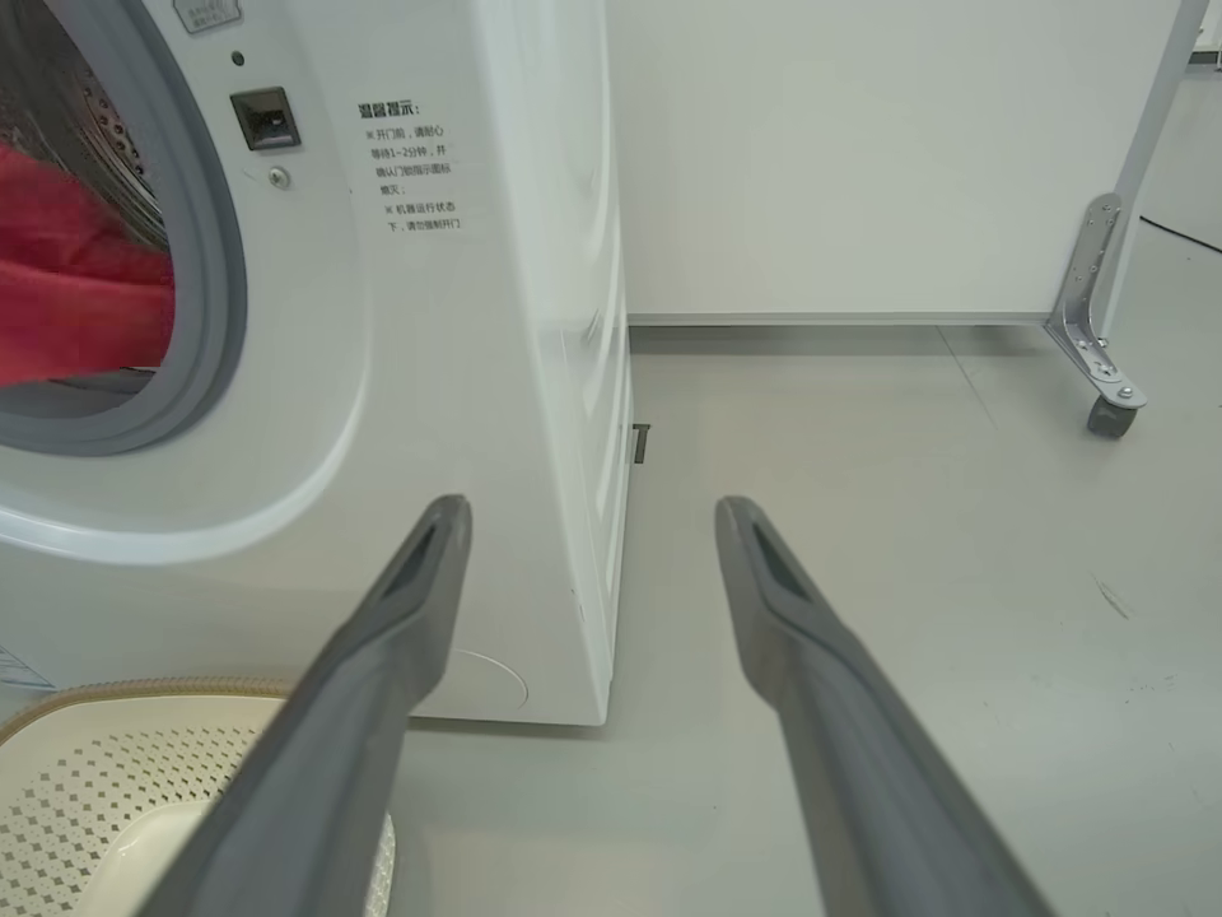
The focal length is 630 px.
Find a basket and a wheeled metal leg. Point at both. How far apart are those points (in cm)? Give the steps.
Basket: pixel (94, 774), depth ~ 43.7 cm
Wheeled metal leg: pixel (1085, 288), depth ~ 73.9 cm
Offset across the image ~ 106.2 cm
Depth offset = 73.9 - 43.7 = 30.2 cm
Straight-line distance = sqrt(offset across the image**2 + depth offset**2) = sqrt(106.2**2 + 30.2**2) = 110.4 cm
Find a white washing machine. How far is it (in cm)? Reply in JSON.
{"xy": [135, 524], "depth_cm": 39.7}
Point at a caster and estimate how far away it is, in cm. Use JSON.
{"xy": [1108, 418], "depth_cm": 68.1}
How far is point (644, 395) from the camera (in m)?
0.844
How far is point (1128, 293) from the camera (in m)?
0.922
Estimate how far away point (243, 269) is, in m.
0.271
